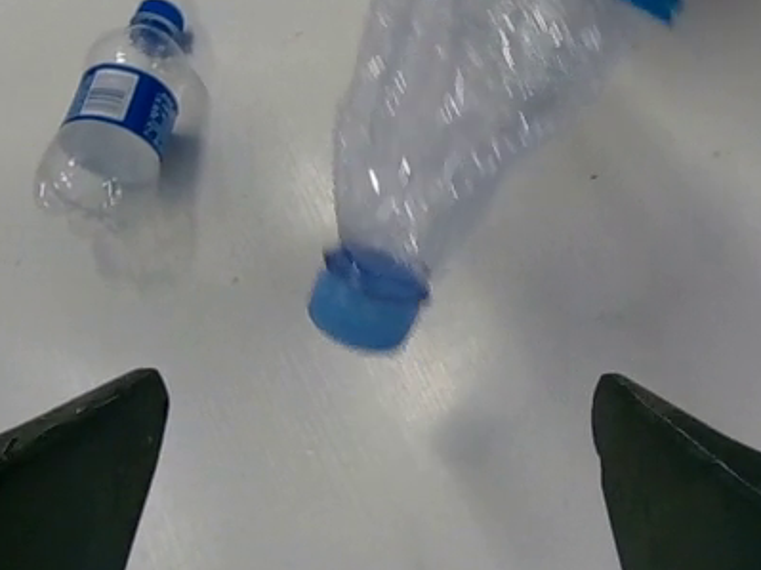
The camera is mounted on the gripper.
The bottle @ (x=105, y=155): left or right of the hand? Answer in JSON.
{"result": "left"}
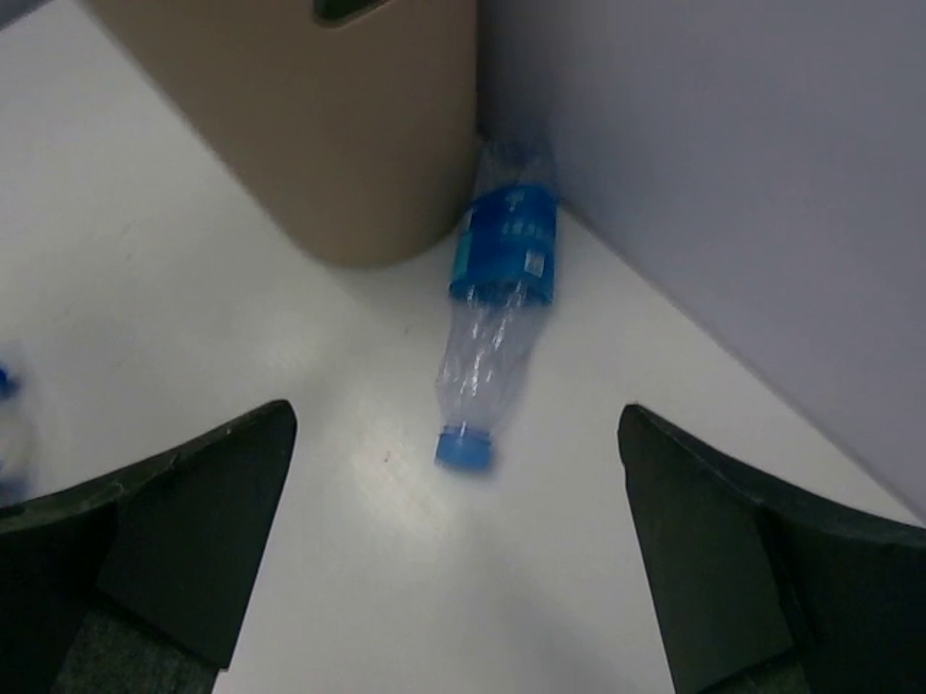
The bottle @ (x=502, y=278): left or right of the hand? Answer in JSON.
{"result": "right"}
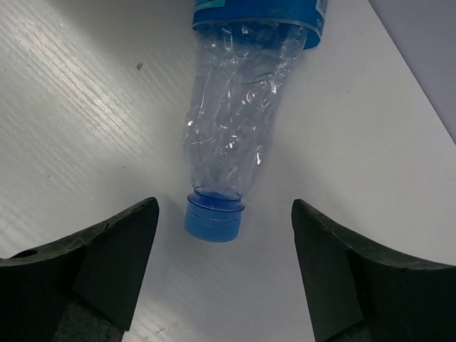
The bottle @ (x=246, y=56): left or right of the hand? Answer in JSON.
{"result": "right"}
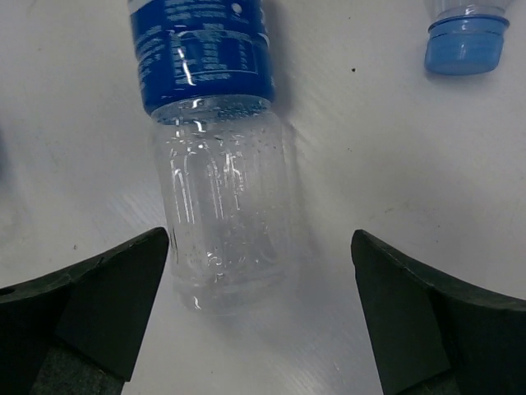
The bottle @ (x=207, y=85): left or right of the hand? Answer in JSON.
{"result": "left"}
